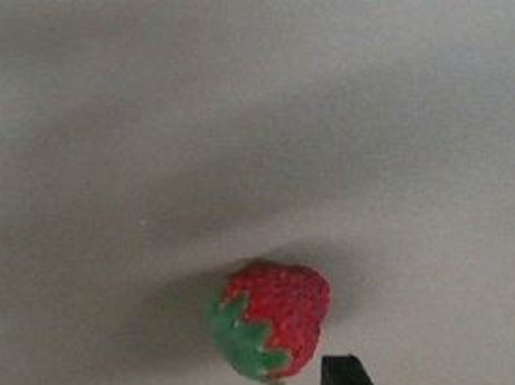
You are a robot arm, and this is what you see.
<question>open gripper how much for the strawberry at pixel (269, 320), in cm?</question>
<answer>3.1 cm</answer>
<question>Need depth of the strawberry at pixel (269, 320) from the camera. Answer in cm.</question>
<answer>19.6 cm</answer>
